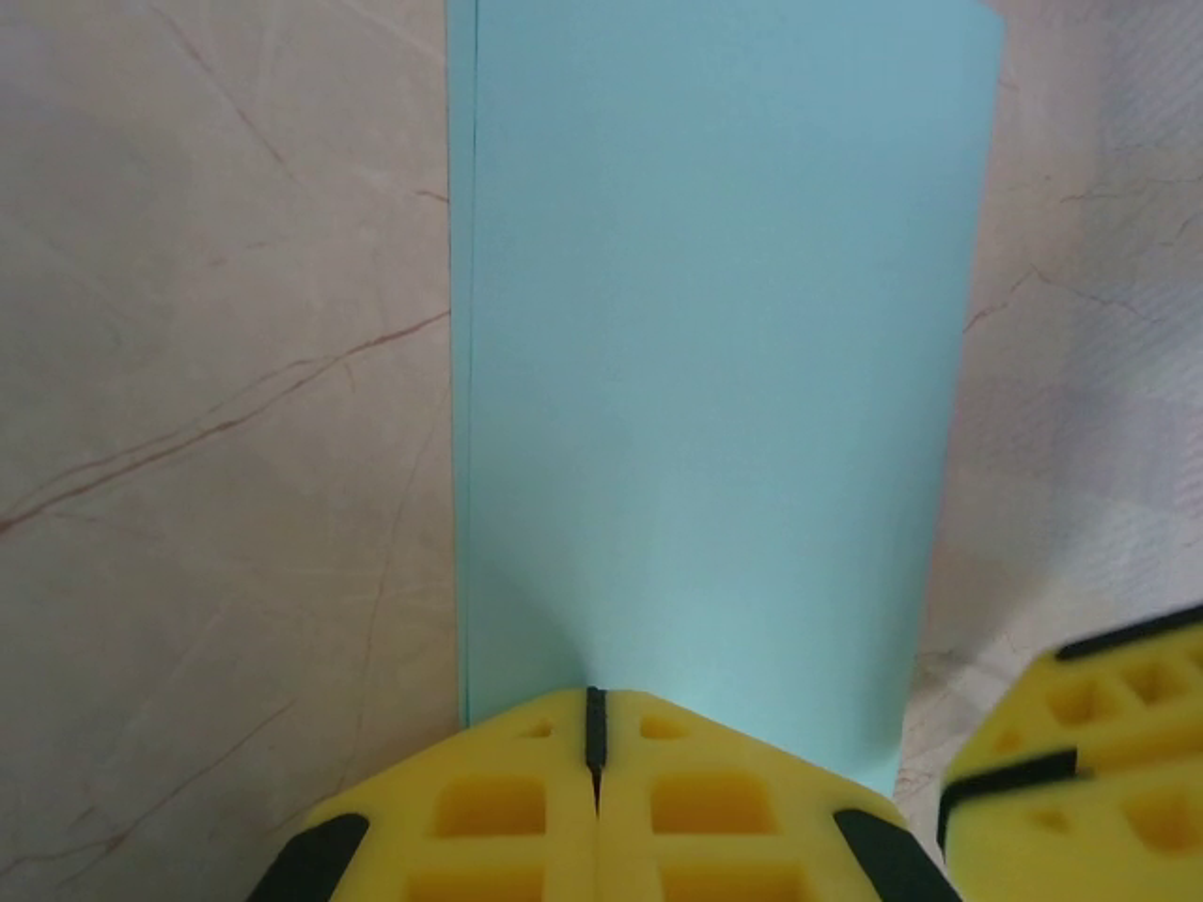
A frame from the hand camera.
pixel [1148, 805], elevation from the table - 0.05 m
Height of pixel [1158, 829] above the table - 0.05 m
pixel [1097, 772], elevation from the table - 0.04 m
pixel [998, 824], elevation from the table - 0.03 m
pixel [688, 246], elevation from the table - 0.00 m
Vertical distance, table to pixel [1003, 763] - 0.03 m
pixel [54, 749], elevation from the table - 0.00 m
